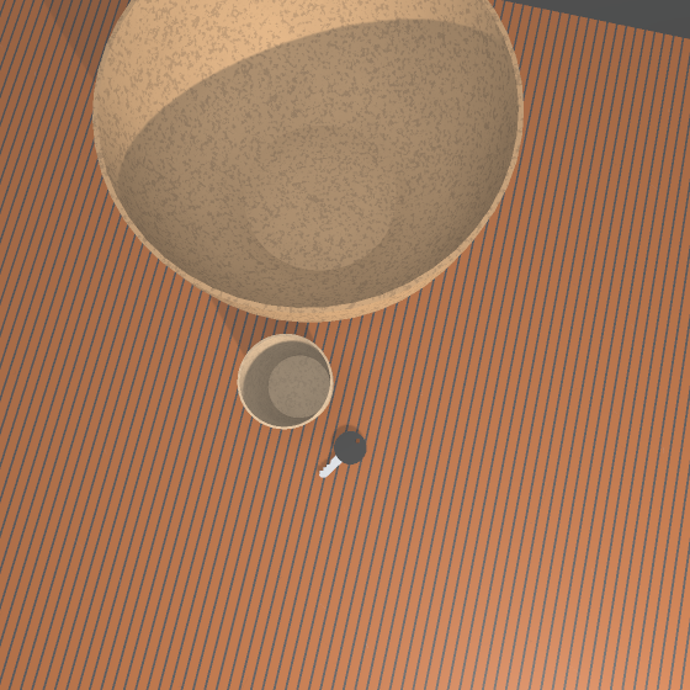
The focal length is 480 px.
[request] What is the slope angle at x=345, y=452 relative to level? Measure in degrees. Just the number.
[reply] 0
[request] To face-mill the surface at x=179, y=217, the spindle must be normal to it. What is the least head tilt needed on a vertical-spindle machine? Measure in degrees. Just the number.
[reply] 61
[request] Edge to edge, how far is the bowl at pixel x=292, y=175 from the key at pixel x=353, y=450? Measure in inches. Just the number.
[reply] 4.0
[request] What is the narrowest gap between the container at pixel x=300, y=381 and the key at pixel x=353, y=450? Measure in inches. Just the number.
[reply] 1.0
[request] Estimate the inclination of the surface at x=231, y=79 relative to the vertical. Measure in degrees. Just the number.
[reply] 30
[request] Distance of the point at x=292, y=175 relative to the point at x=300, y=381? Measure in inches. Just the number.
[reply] 7.0
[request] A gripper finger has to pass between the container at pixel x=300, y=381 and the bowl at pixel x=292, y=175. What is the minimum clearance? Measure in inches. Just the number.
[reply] 0.3
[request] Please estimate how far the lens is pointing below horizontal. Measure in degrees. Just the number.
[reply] 83
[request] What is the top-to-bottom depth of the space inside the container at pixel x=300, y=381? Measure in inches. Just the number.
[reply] 3.5
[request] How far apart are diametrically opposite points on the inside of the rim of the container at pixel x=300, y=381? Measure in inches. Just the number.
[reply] 2.2
